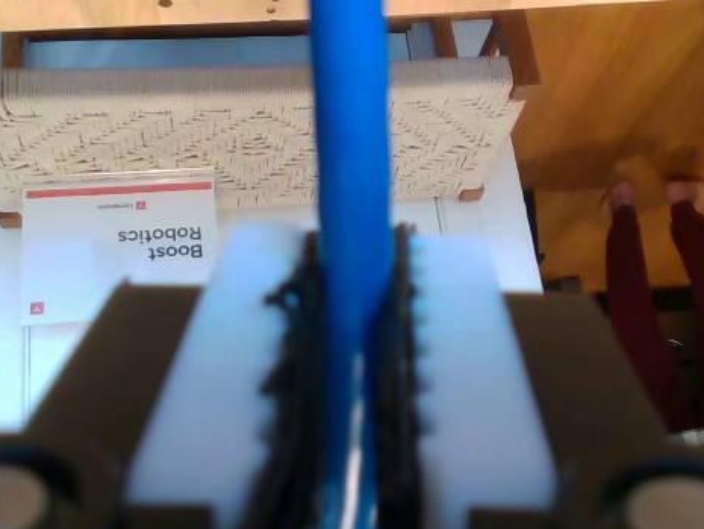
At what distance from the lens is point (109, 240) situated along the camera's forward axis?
1.544 metres

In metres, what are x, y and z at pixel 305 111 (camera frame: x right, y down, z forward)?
(-0.075, -0.245, 1.473)

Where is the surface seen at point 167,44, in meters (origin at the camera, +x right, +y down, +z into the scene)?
(-0.336, -0.401, 1.694)

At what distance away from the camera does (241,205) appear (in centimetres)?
177.2

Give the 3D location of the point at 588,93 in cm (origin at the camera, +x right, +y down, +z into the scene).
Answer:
(54.9, -39.8, 212.7)

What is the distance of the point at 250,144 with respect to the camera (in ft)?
5.093

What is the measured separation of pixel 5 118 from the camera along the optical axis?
1.345 metres

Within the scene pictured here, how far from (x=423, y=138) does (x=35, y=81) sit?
1.935ft

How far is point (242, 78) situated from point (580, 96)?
100.8 cm

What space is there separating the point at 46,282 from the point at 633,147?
1555 millimetres

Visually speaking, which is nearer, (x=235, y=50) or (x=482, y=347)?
(x=482, y=347)

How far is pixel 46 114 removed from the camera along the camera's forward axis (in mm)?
1358

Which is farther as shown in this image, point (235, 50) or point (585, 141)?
point (585, 141)

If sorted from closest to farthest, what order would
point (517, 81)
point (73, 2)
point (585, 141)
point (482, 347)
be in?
point (482, 347)
point (73, 2)
point (517, 81)
point (585, 141)

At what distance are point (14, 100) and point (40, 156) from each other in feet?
0.536

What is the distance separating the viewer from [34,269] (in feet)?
4.946

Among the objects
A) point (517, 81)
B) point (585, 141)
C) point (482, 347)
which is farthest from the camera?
point (585, 141)

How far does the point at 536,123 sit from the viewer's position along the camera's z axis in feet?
7.300

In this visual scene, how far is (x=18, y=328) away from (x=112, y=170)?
1.026 ft

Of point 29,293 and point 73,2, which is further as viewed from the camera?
point 29,293

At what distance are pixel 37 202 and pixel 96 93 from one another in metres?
0.279

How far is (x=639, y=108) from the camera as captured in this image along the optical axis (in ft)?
7.261

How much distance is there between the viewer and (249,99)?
55.79 inches
